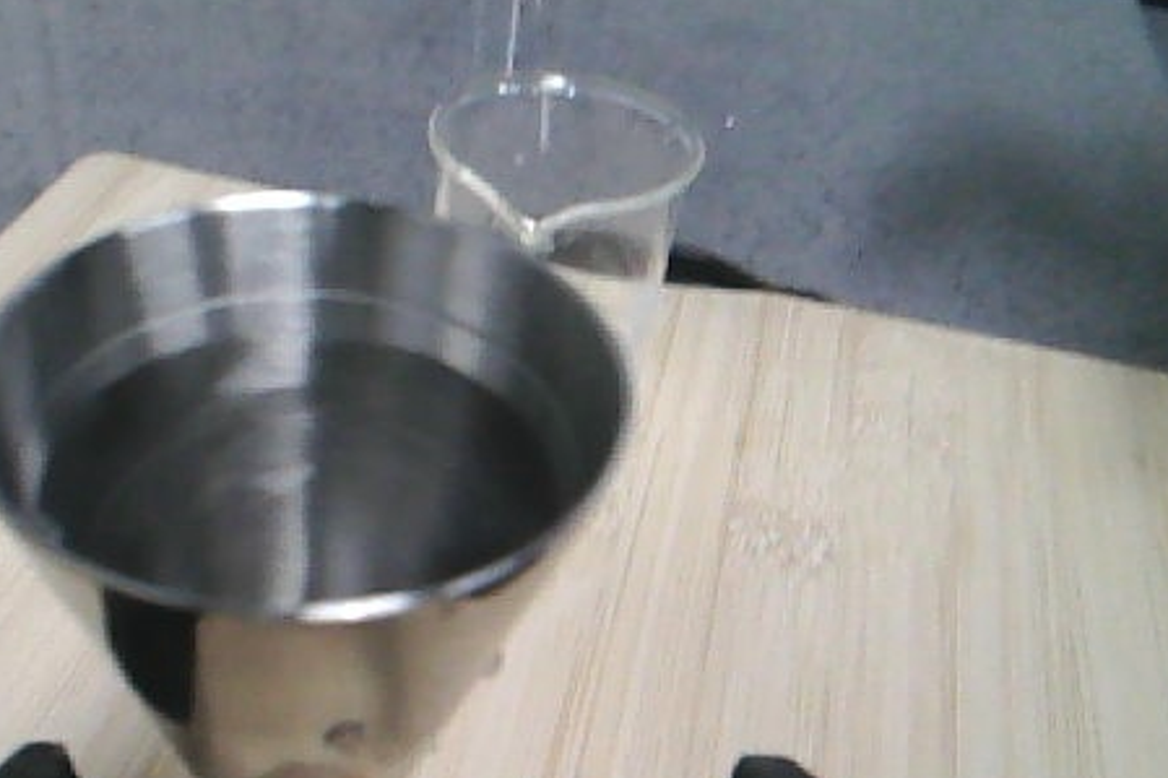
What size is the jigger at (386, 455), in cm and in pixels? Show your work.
True size ~ 4.8 cm
Opposite edges: (106, 645), (596, 315)
Size in pixels = sqrt((596 - 106)**2 + (645 - 315)**2) = 591 px
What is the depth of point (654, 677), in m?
0.219
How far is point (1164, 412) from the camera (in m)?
0.283
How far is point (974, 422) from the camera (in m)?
0.276
